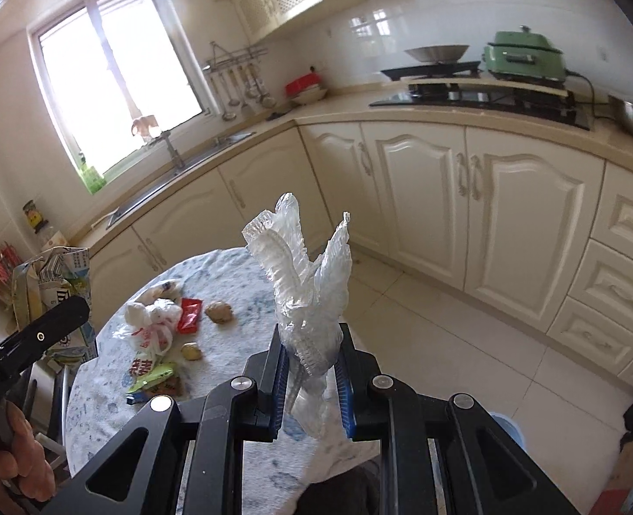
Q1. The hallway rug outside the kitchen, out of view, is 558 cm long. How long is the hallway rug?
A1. 558 cm

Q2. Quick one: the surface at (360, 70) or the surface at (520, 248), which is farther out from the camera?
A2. The surface at (360, 70)

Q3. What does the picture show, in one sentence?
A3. It shows a black two-jawed gripper holding up a crumpled translucent plastic bag in a cream-colored kitchen.

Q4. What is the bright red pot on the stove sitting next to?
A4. The pot is green, not red; it's next to a shallow pan.

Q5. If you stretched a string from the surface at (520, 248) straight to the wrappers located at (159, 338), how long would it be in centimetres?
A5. 92.5 cm

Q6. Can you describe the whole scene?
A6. A black gripper holds a crumpled clear plastic bag in a kitchen with cream cabinets and a tiled floor. Below it is a table with a blue-and-white patterned cover, holding small packets and other items. A counter along the walls has a sink under a bright window and a stove with a green pot on it.

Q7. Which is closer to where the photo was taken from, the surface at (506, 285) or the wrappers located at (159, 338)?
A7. The wrappers located at (159, 338)

